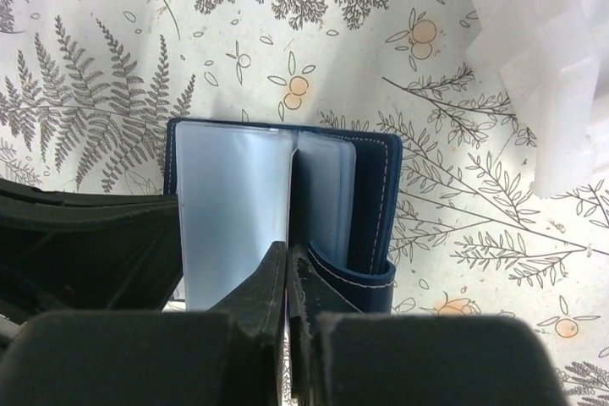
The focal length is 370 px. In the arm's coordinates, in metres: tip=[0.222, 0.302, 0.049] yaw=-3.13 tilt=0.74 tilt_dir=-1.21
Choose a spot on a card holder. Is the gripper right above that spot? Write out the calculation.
Card holder: at (361, 279)
Spot straight below the gripper: (314, 226)
Error right in the picture ≈ 0.032 m
Error up in the picture ≈ -0.001 m
Picture right, in the arm's axes = (cos(yaw), sin(yaw)) = (cos(-3.13), sin(-3.13)) = (-1.000, -0.012)
Picture up, in the arm's axes = (-sin(yaw), cos(yaw)) = (0.012, -1.000)
Move = error right · picture right + error up · picture up = 0.032 · (-1.000, -0.012) + (-0.001) · (0.012, -1.000) = (-0.032, 0.001) m
Goal = tip + move = (0.222, 0.302) + (-0.032, 0.001) = (0.190, 0.303) m
Length of the move = √((-0.032)² + 0.001²) = 0.032 m
Lined up (within 0.02 m)? 0.032 ≥ 0.02, so no
